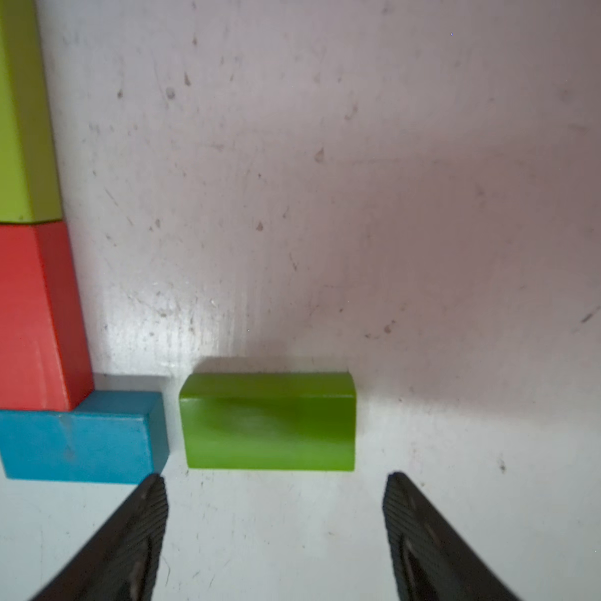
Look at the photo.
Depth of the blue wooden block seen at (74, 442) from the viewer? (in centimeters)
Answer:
Depth: 12.4 cm.
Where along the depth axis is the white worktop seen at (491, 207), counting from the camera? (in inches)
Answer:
Roughly 4.1 in.
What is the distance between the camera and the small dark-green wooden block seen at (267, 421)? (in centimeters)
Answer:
Roughly 11.4 cm.
